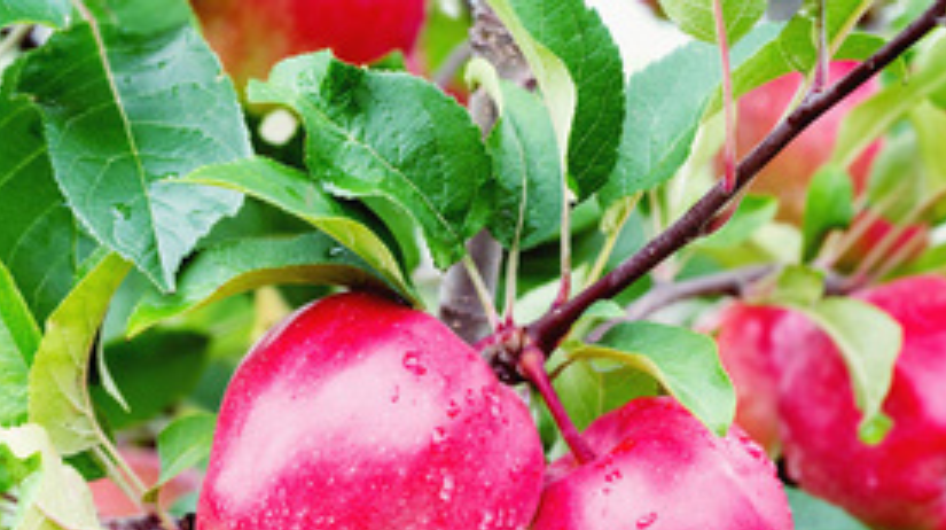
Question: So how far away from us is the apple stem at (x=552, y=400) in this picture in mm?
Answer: 526 millimetres

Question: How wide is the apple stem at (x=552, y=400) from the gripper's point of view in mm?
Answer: 3 millimetres

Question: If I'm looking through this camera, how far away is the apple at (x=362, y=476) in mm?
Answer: 492 millimetres

